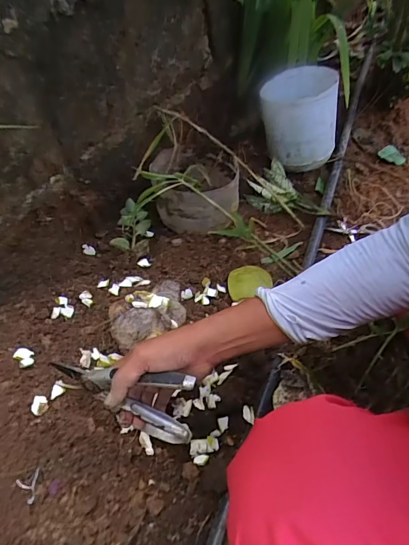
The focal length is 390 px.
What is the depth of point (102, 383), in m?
0.433
